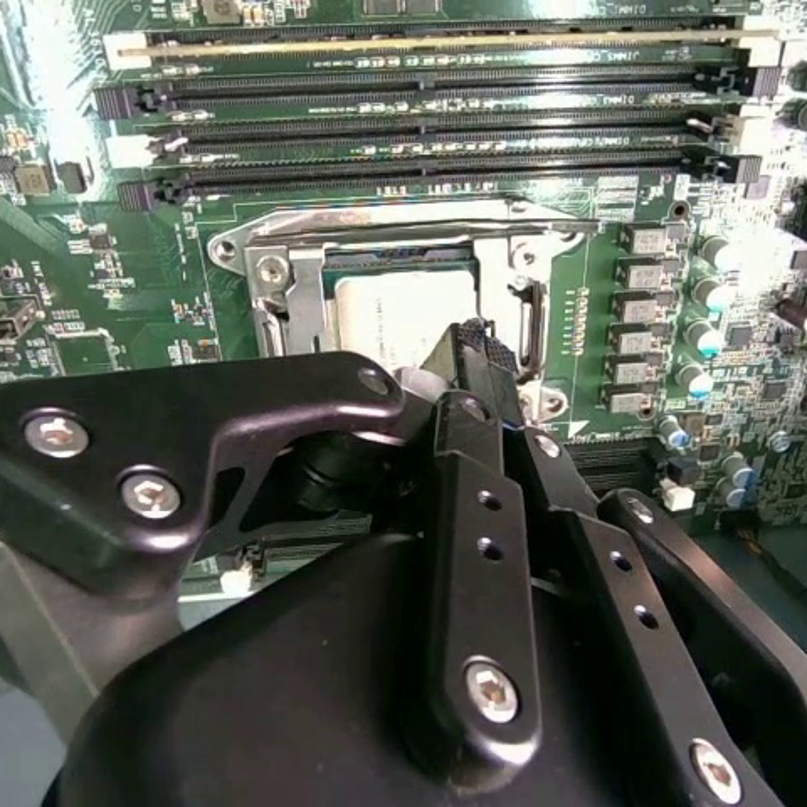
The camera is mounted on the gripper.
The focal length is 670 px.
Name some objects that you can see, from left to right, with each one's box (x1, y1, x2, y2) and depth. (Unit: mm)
1. black memory slot: [96, 69, 696, 119]; 143 mm
2. black memory slot: [118, 150, 684, 212]; 165 mm
3. black memory slot: [148, 108, 689, 145]; 163 mm
4. cylindrical capacitor: [657, 415, 689, 449]; 217 mm
5. cylindrical capacitor: [676, 363, 713, 398]; 205 mm
6. cylindrical capacitor: [684, 319, 725, 358]; 197 mm
7. cylindrical capacitor: [691, 277, 736, 313]; 191 mm
8. cylindrical capacitor: [699, 235, 741, 272]; 185 mm
9. cylindrical capacitor: [718, 481, 746, 509]; 230 mm
10. cylindrical capacitor: [721, 452, 753, 488]; 228 mm

